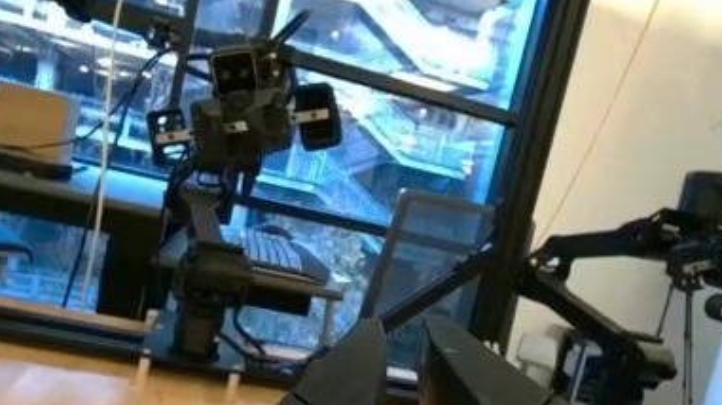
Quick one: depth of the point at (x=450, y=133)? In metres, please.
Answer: 3.738 metres.
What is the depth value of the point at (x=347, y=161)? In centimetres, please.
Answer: 360.8 centimetres.
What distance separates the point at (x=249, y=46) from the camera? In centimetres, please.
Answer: 63.8 centimetres.
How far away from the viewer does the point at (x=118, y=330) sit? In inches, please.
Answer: 30.3 inches.
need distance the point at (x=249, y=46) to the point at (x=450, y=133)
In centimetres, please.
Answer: 317.6 centimetres.
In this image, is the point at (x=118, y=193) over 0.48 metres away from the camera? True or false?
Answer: True.
